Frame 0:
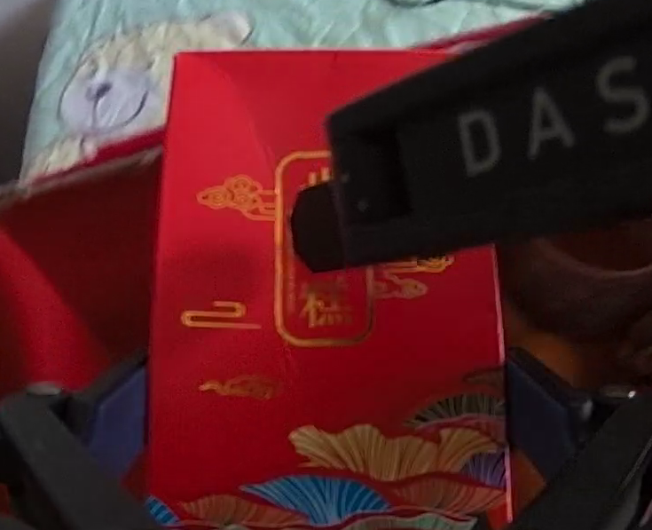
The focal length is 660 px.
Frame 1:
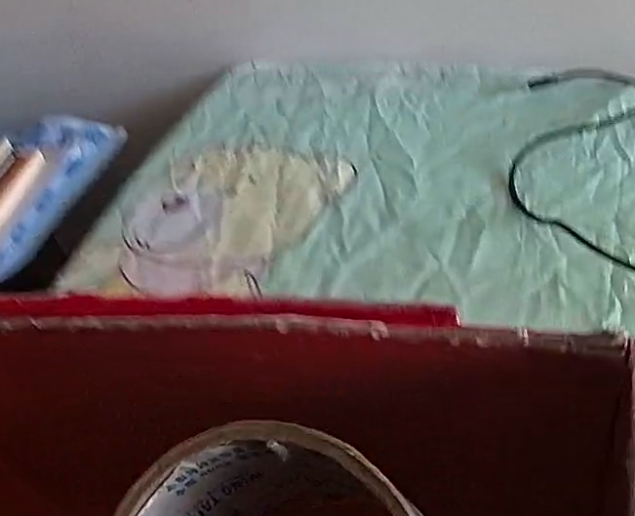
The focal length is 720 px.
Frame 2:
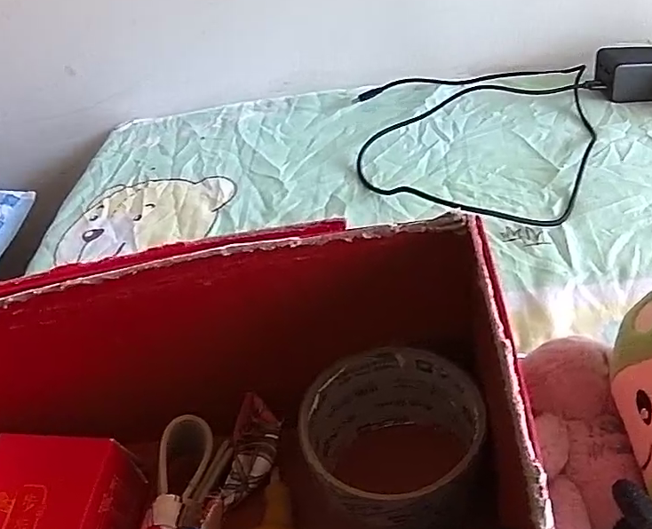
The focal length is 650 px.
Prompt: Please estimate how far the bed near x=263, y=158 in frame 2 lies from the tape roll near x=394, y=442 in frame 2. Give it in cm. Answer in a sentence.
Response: The vector from the bed near x=263, y=158 in frame 2 to the tape roll near x=394, y=442 in frame 2 has a length of 31.2 centimetres.

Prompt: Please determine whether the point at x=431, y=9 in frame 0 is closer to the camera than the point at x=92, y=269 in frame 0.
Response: nope

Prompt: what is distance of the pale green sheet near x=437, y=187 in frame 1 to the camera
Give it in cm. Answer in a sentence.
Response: Along the camera's viewing axis, the pale green sheet near x=437, y=187 in frame 1 is 44.8 centimetres out.

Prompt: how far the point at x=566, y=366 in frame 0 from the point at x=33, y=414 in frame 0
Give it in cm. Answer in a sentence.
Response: The Euclidean distance from the point at x=566, y=366 in frame 0 to the point at x=33, y=414 in frame 0 measures 24.6 centimetres.

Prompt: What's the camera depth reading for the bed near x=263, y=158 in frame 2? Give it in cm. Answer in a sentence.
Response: The estimated depth of the bed near x=263, y=158 in frame 2 from the camera is 56.4 centimetres.

